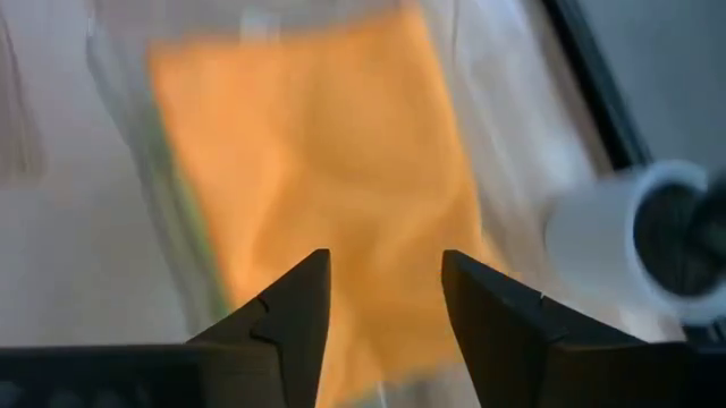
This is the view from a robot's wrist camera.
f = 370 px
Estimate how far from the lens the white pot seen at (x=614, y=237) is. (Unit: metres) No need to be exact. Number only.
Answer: 0.24
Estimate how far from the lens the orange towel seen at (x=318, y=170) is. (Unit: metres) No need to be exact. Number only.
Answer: 0.21
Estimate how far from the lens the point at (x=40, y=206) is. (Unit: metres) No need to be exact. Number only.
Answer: 0.22
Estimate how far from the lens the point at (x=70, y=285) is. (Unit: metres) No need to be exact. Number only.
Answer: 0.22
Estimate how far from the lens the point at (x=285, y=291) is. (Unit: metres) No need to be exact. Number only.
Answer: 0.08
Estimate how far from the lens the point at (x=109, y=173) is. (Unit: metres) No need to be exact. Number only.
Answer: 0.23
